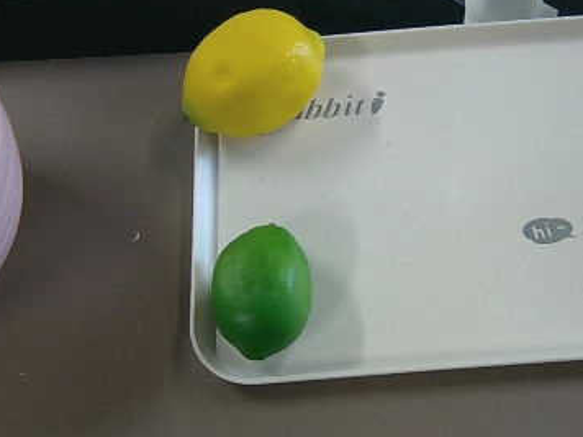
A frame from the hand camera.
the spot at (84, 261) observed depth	46 centimeters
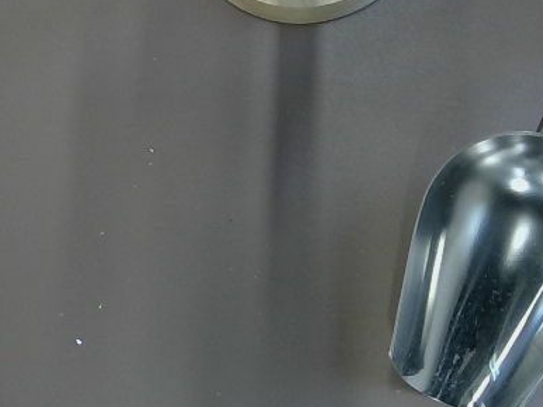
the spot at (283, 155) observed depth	38 centimeters
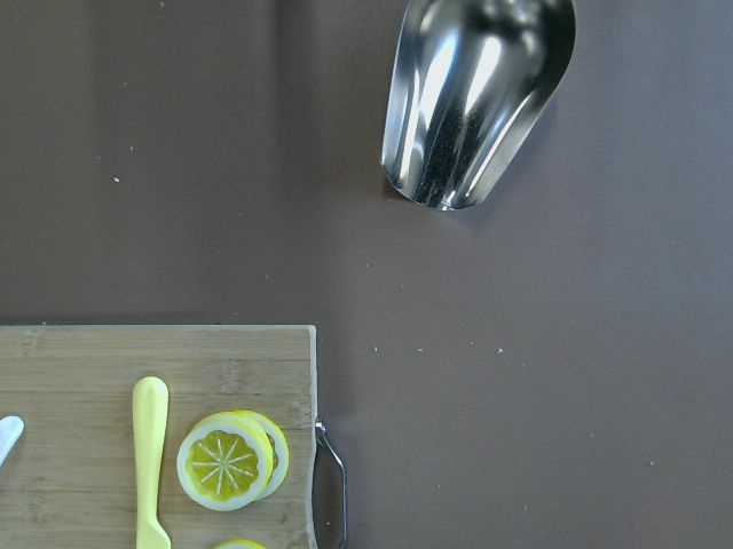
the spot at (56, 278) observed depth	36 centimeters
